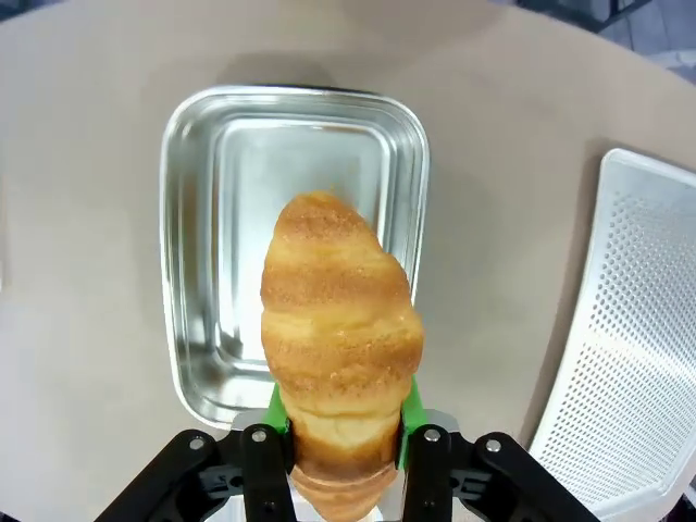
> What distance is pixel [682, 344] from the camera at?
Its depth is about 0.281 m.
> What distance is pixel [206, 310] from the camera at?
Its depth is about 0.238 m.
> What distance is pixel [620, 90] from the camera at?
Its depth is about 0.212 m.
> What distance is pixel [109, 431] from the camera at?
Its depth is about 0.281 m.
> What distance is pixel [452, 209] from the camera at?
Its depth is about 0.236 m.
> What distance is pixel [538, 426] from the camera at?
Its depth is about 0.291 m.
